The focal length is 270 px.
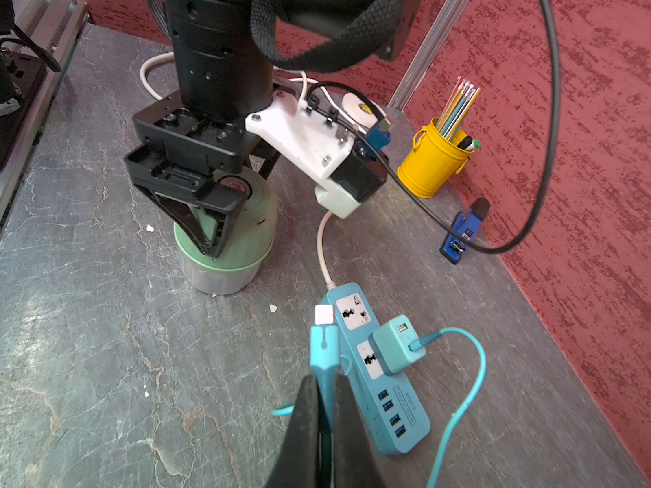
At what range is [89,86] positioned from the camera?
15.09 inches

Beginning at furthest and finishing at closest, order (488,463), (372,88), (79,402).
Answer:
(372,88) → (488,463) → (79,402)

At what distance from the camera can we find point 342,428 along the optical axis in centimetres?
7.1

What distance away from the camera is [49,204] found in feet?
0.91

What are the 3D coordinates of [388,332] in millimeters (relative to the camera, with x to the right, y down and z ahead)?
(61, 79, 265)

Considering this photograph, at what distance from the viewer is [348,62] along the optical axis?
11.3cm

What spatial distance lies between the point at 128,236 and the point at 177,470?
208 millimetres

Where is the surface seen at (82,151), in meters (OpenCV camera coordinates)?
(-0.288, -0.103, 0.324)

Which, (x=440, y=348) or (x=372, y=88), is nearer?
(x=440, y=348)

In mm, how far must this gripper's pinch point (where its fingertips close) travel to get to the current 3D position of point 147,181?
151

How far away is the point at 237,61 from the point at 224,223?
0.09 meters

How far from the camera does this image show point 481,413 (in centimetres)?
33.6

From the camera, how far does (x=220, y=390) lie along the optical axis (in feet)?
0.81

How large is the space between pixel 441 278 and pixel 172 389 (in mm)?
387

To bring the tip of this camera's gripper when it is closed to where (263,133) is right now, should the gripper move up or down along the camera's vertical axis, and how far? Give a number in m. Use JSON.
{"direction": "up", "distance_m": 0.114}

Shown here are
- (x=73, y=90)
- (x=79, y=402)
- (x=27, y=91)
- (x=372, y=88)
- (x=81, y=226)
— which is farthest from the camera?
(x=372, y=88)

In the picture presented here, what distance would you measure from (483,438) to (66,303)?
0.45 m

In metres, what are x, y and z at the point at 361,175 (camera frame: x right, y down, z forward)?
(0.024, -0.043, 0.181)

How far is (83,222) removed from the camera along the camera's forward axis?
0.28 meters

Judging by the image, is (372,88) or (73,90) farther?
(372,88)

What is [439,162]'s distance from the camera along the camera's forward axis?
19.59 inches

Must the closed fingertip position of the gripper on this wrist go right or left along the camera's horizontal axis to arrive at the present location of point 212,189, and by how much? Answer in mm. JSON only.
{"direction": "left", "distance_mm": 72}

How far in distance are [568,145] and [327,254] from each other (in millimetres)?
456

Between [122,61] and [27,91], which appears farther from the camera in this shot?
[122,61]

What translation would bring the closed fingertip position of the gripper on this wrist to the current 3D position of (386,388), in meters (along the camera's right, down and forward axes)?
(0.059, 0.085, 0.179)

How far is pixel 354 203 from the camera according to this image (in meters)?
0.19

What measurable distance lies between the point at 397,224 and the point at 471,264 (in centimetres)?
15.7
